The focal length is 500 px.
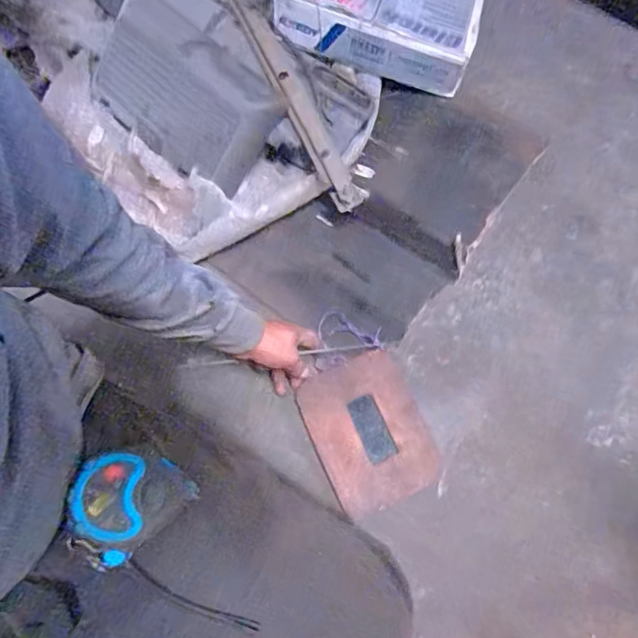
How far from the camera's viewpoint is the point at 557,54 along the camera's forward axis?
101.3cm

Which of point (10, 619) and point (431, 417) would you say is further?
point (431, 417)

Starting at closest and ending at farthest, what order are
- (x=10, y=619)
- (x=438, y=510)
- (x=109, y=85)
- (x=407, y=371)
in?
(x=10, y=619)
(x=438, y=510)
(x=407, y=371)
(x=109, y=85)

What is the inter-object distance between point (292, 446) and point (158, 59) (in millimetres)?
679

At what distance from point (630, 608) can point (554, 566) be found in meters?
0.108

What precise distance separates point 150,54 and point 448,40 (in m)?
0.510

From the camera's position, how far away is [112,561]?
1.297 ft

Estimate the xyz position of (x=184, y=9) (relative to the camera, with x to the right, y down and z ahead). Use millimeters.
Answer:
(-226, -525, 913)

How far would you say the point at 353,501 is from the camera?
68.9 centimetres

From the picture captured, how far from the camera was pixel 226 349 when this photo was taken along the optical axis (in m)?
0.636

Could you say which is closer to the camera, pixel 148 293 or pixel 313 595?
pixel 313 595

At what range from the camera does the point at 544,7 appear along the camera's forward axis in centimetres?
103.3

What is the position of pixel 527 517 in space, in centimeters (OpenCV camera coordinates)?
(29.3, 27.9, 67.4)

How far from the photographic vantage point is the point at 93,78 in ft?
3.165

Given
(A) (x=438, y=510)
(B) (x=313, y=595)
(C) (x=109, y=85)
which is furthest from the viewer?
(C) (x=109, y=85)

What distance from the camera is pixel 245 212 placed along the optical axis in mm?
801

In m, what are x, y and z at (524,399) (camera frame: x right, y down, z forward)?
(0.311, 0.122, 0.736)

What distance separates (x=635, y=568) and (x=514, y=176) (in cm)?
63.4

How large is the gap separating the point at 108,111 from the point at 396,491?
2.664 ft

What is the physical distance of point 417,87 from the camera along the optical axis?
0.919m

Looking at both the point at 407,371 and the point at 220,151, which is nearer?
the point at 407,371

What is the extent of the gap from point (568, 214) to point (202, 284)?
0.631 metres

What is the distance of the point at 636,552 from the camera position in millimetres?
645
